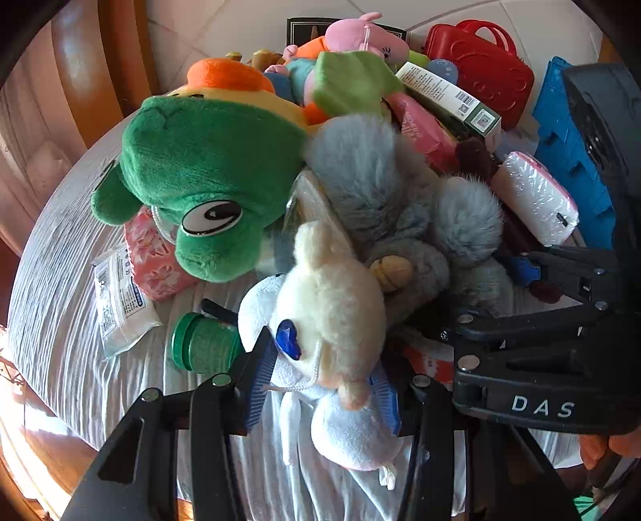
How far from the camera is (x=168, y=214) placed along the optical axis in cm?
10.3

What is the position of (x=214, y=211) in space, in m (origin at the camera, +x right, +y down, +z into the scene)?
(-0.040, -0.023, 0.086)

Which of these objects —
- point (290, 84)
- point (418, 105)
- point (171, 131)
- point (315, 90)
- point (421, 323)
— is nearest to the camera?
point (171, 131)

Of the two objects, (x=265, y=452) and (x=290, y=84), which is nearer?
(x=265, y=452)

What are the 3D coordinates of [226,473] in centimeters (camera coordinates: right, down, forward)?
(-2.2, 4.9, 4.2)

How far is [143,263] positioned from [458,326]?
0.187m

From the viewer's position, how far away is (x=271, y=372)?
0.098 metres

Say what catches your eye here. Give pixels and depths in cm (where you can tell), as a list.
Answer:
- counter [60,305]
- white sachet [120,297]: 15.4 cm
- pink floral pack [154,261]: 14.3 cm

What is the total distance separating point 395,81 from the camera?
20.4 centimetres

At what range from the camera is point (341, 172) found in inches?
3.89

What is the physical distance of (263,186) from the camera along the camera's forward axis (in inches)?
3.83

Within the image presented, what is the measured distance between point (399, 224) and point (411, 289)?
2.9 centimetres

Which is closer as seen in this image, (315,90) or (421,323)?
(421,323)

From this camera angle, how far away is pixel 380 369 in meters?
0.089

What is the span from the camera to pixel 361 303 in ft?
0.278

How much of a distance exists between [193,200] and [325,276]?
0.063 meters

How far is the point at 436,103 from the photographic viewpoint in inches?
7.90

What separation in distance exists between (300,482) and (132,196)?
0.208m
